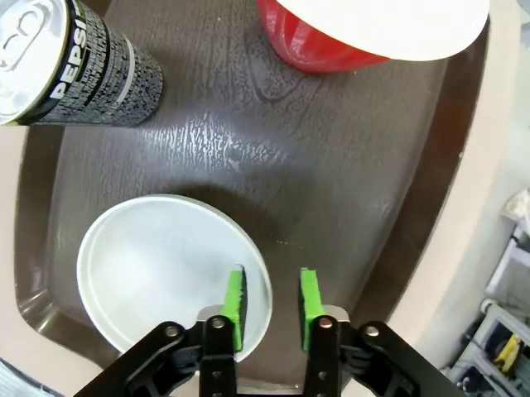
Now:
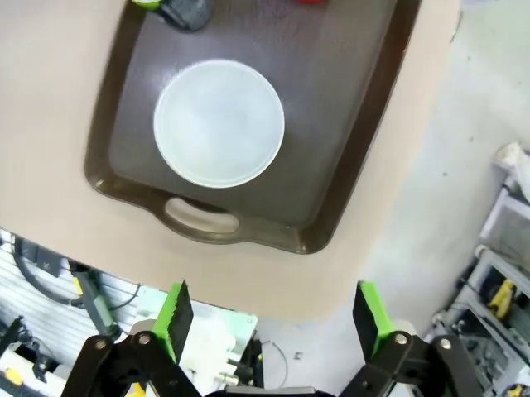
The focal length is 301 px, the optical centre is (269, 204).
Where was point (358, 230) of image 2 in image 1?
hidden
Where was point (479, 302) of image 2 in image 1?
[485, 358]
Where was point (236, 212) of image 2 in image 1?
hidden
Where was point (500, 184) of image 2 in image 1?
[509, 235]
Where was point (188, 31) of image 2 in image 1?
[130, 121]
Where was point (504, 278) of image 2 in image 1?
[511, 333]
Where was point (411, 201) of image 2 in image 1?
hidden
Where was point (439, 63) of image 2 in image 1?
[494, 159]
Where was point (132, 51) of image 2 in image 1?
[59, 148]
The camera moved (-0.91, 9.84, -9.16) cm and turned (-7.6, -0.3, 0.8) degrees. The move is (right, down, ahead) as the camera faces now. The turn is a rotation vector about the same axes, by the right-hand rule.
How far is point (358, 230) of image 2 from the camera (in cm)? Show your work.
Same point in image 1: hidden, so can't triangulate
Depth ≈ 35.8 cm
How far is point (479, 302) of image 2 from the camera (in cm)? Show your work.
Same point in image 1: (485, 358)
Lens distortion: too large to triangulate
Depth ≈ 131.7 cm
